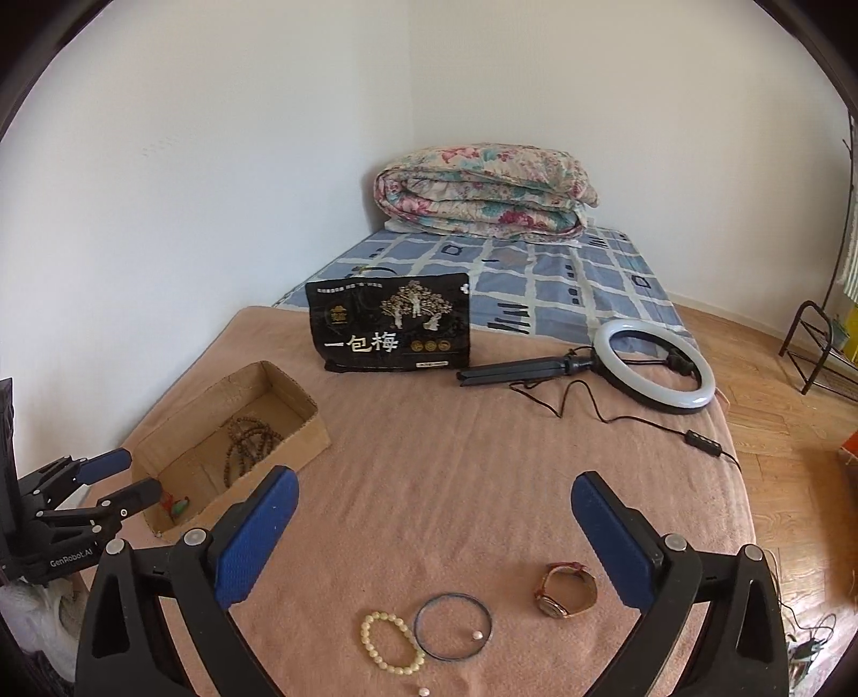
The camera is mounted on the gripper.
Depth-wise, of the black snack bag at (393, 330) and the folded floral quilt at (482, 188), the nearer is the black snack bag.
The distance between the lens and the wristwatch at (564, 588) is 24.9 cm.
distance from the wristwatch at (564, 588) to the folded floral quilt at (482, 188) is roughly 107.1 cm
